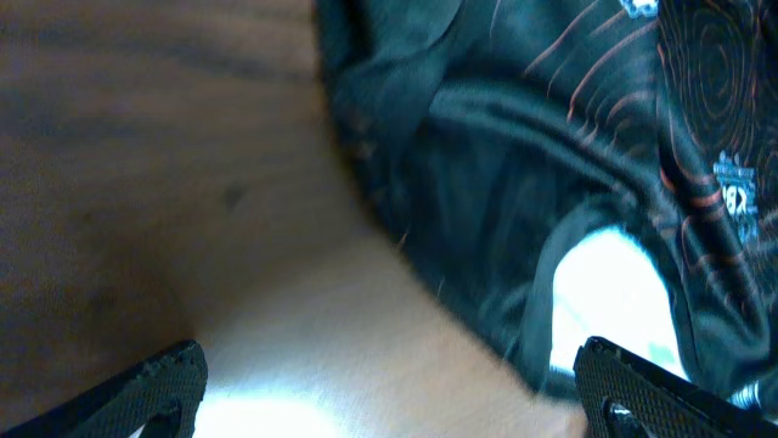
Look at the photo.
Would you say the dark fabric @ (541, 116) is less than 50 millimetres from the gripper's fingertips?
no
